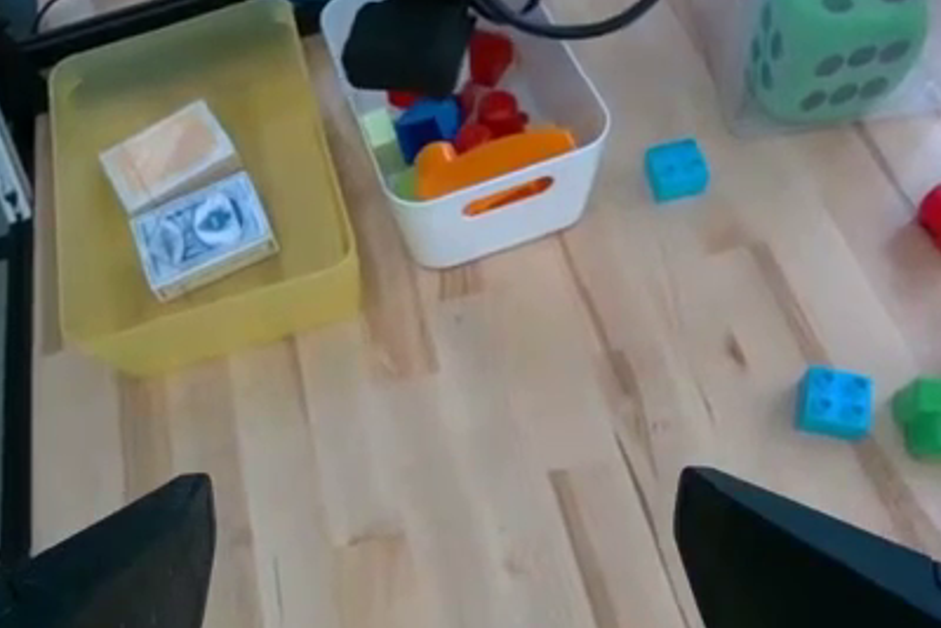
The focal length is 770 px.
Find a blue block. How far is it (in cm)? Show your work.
Location: (831, 389)
Opposite edges: (829, 436), (841, 371)
Apparent size = sqrt((841 - 829)^2 + (436 - 371)^2) = 66 px
True size ≈ 3.6 cm
Depth = focal length * true size / apparent size = 770 * 3.6 / 66 = 42.0 cm
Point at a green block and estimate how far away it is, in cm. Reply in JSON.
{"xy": [843, 34], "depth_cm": 44.0}
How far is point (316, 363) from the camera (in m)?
0.497
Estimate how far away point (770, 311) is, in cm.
46.1
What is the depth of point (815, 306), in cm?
45.8
